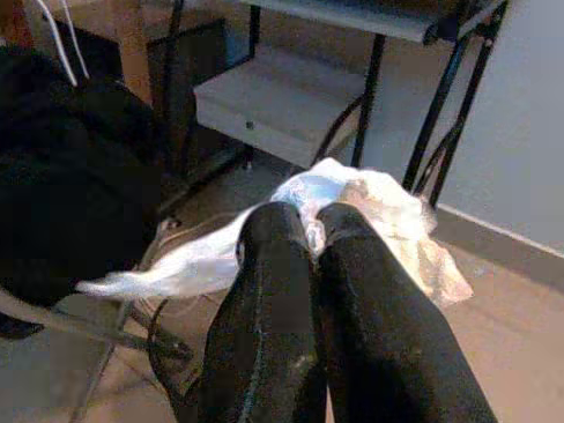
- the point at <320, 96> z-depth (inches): 39.1
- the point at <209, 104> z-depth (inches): 37.7
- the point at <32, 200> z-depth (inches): 17.7
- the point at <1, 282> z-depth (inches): 17.4
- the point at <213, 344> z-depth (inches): 2.6
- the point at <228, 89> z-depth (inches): 38.8
